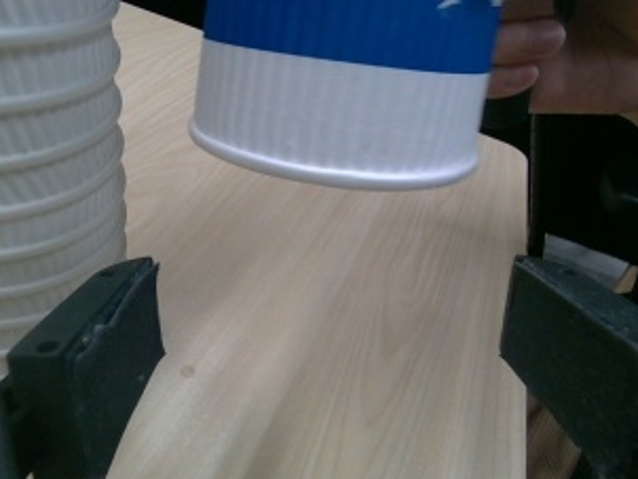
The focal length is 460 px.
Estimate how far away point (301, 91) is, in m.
0.098
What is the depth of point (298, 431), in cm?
19.1
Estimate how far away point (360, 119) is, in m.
0.098
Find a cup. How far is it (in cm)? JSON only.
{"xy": [341, 81], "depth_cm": 9.6}
